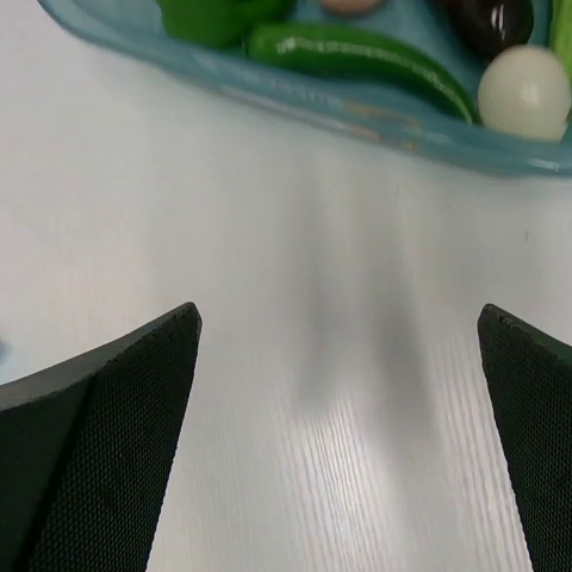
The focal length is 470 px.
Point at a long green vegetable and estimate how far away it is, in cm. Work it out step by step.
Location: (358, 54)
Opposite edges: (254, 28), (462, 88)
Size in pixels = √((462 - 254)² + (88 - 28)²) = 216 px
True size ≈ 13.3 cm
Depth = focal length × true size / size in pixels = 470 × 13.3 / 216 = 28.9 cm
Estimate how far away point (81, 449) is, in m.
0.087
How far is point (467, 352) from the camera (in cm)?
27.3
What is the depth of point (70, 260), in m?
0.313
